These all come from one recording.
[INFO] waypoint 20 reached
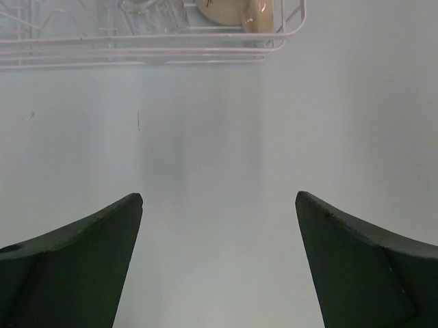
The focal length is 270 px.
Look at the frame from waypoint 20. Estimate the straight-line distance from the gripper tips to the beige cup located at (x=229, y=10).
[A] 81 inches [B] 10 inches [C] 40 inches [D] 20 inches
B
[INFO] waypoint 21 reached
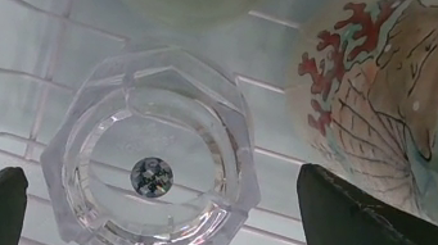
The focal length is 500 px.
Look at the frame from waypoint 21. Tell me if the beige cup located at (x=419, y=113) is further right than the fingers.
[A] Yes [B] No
A
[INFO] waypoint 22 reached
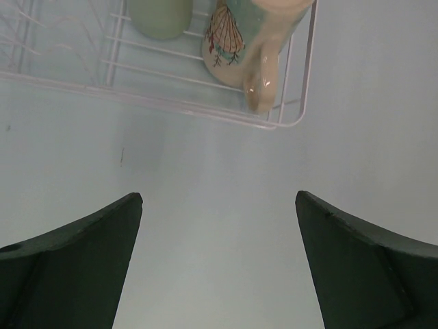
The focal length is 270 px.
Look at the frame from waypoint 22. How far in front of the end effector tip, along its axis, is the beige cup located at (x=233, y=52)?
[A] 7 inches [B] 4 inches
A
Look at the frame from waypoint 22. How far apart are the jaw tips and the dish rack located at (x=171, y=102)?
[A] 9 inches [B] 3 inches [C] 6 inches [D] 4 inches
A
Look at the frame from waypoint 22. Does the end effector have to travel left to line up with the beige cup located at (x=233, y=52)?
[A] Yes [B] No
B
